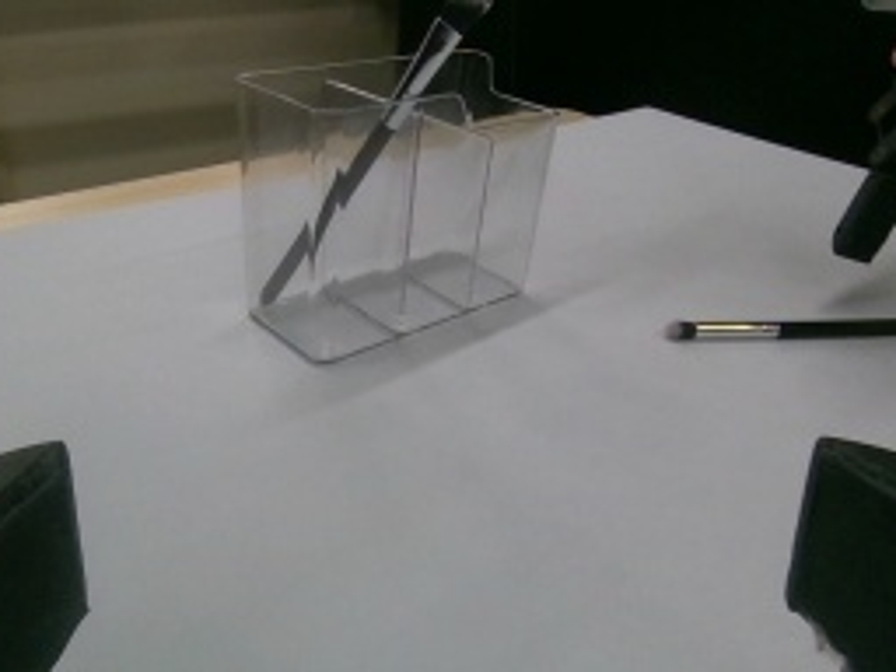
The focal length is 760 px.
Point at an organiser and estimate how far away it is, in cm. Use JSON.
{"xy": [390, 183], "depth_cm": 28.0}
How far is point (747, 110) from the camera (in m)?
1.143
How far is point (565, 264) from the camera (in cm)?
40.1
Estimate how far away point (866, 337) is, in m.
0.352
